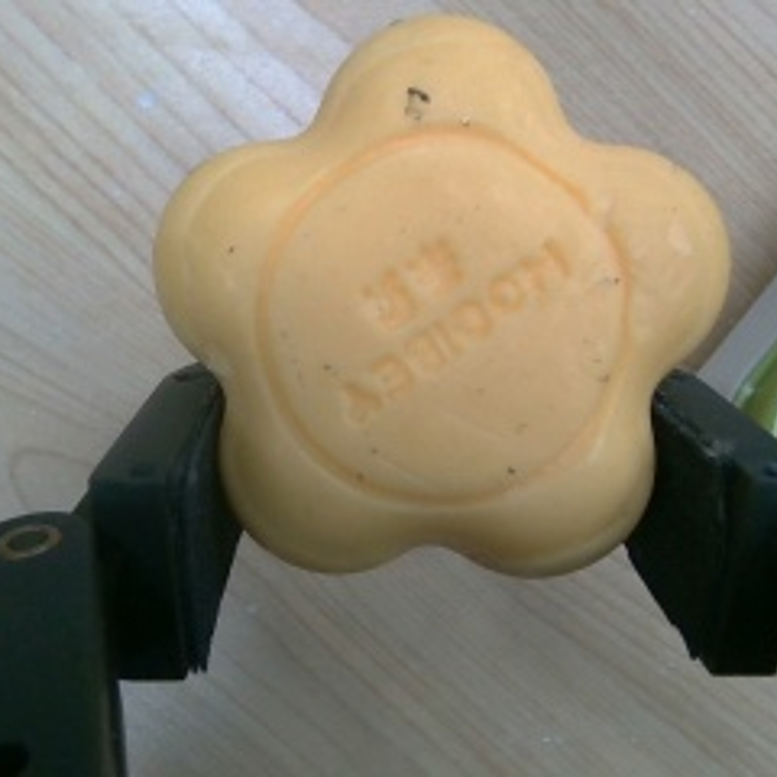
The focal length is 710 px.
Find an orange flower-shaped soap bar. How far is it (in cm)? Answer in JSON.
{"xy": [445, 270], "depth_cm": 7.0}
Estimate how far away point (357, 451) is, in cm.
7.4
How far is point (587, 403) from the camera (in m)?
0.07
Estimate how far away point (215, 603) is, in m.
0.08
